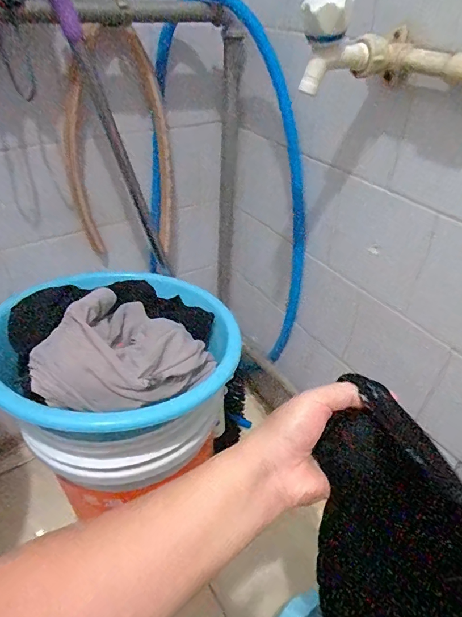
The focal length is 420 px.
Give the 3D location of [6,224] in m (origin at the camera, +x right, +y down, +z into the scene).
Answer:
(-0.391, -0.146, 0.725)

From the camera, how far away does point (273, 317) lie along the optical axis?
892mm

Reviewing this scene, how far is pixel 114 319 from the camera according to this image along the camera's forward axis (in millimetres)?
548

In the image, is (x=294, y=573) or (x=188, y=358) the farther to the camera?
(x=294, y=573)

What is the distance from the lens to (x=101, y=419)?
0.45 meters

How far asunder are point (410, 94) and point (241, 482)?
0.43 metres

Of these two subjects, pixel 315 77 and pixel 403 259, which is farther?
pixel 403 259

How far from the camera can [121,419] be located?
1.497 ft

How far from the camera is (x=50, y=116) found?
0.62 metres

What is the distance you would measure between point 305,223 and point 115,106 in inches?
13.81

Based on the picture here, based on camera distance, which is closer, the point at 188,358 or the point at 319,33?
the point at 319,33

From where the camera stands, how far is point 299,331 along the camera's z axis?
77.6 cm

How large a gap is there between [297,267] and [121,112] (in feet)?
1.26

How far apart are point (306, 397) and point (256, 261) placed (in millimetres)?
580

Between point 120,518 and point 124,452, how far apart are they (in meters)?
0.24

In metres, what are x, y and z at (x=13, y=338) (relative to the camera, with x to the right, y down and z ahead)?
(-0.306, 0.042, 0.585)

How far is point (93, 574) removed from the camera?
0.27 metres

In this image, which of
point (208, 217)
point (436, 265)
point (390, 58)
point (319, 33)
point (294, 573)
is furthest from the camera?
point (208, 217)

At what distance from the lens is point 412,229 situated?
0.53 metres

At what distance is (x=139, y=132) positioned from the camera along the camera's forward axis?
2.324 feet

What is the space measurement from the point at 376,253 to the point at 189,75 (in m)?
0.43

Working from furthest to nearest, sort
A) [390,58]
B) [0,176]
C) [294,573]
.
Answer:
[294,573]
[0,176]
[390,58]

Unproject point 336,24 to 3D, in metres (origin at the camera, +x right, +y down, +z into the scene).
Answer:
(0.096, -0.256, 0.376)
